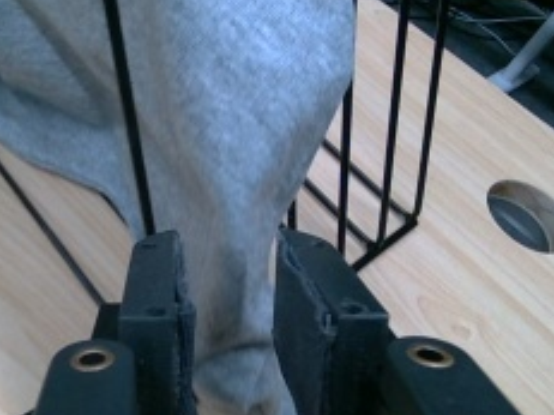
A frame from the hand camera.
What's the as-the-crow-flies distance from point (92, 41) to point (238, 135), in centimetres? 7.5 centimetres
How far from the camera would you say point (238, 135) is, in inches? 5.2 inches
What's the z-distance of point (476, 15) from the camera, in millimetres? 1790 millimetres
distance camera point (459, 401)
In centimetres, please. 6.4 centimetres
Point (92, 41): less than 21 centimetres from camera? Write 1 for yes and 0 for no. 1
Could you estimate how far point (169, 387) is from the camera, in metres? 0.073 metres
